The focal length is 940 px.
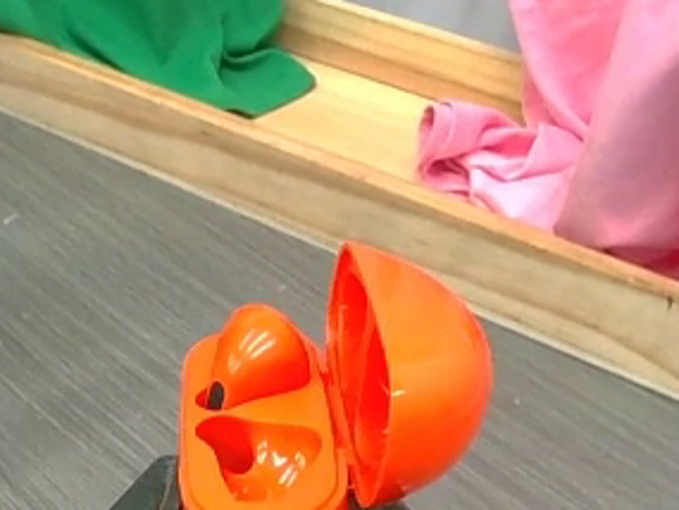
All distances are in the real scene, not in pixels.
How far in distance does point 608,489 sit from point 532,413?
0.169 feet

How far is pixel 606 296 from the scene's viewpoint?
0.449 m

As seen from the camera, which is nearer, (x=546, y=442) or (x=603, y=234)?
(x=546, y=442)

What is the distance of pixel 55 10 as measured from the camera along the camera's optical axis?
658mm

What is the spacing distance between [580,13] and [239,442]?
53.0 cm

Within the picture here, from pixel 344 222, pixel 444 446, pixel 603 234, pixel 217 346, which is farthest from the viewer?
pixel 344 222

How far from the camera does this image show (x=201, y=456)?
113mm

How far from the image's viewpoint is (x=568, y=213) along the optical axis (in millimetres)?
474

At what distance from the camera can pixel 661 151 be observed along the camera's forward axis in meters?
0.427

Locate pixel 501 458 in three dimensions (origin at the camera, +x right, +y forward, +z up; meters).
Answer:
(0.070, 0.403, -0.088)

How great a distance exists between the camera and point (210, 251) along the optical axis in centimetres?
51.5

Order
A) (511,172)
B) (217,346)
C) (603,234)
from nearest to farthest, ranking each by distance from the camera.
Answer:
(217,346), (603,234), (511,172)

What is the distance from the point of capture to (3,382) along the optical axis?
0.405m

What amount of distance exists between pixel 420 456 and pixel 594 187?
0.370 metres

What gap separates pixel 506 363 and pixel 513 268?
0.155 feet

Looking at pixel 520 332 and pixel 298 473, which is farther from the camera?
pixel 520 332

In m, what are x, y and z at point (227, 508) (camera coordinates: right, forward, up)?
(-0.013, 0.104, -0.029)

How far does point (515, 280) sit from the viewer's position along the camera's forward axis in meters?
0.471

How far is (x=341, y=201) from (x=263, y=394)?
1.270 feet

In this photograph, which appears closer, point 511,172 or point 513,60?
point 511,172

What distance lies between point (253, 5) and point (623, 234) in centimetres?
36.4

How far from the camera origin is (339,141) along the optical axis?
0.637 meters

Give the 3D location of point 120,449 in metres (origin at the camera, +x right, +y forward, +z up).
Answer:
(-0.091, 0.379, -0.081)
